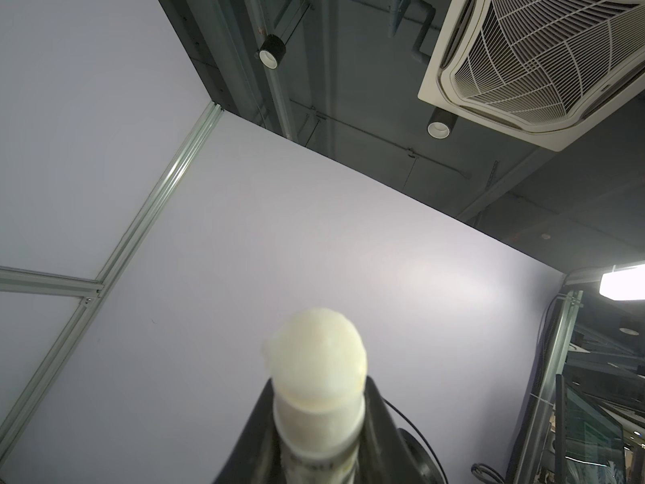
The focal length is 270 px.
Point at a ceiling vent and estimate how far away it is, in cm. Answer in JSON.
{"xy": [536, 66], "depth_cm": 136.4}
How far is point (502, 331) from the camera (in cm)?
63.3
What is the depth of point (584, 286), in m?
0.59
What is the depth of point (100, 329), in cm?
67.2
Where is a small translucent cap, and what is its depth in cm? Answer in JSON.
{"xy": [313, 351], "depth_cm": 6.8}
